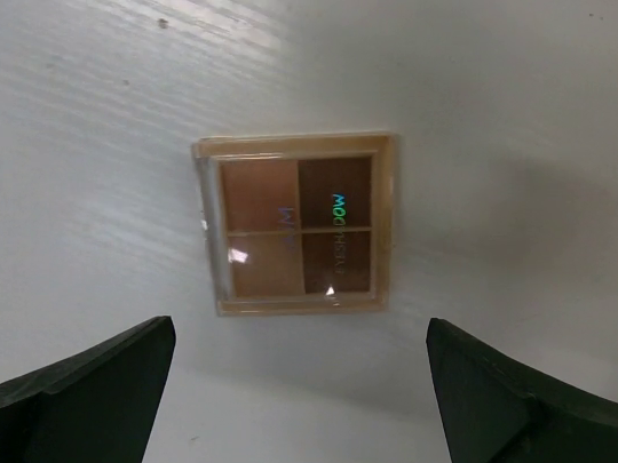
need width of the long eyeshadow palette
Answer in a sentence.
To grasp the long eyeshadow palette, the gripper must open about 0.070 m.
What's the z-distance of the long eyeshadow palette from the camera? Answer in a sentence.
The scene depth at the long eyeshadow palette is 0.164 m.
